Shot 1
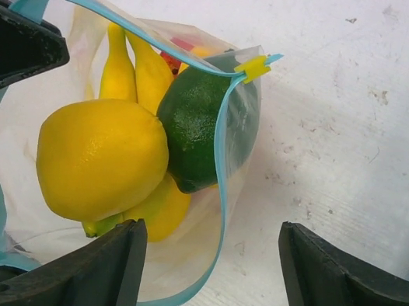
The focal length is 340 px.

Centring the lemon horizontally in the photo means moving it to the right.
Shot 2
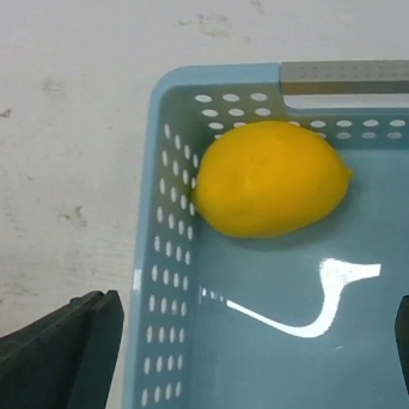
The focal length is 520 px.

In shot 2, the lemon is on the right.
